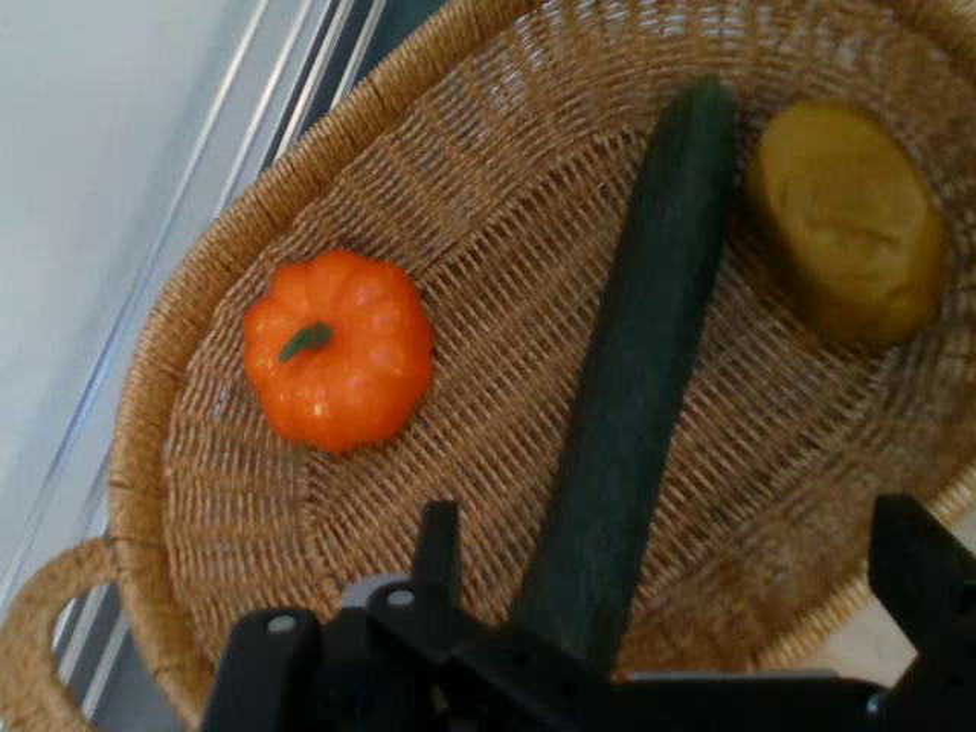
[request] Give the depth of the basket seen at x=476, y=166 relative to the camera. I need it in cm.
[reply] 41.0 cm.
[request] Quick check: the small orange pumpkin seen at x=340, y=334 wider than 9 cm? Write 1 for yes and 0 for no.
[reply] 0
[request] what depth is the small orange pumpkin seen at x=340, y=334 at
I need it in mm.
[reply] 362 mm.
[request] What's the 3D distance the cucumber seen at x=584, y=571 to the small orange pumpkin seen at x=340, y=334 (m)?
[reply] 0.134 m.
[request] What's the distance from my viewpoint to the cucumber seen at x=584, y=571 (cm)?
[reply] 30.3 cm.
